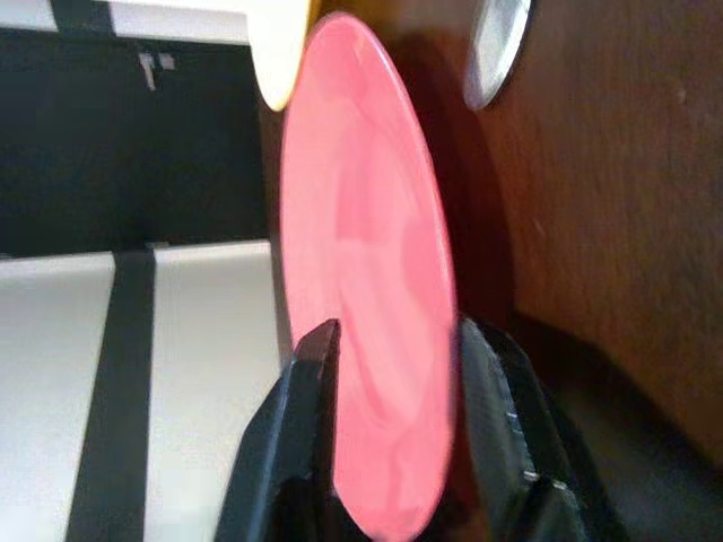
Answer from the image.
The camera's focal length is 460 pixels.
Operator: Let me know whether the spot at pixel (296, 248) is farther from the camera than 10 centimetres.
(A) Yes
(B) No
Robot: A
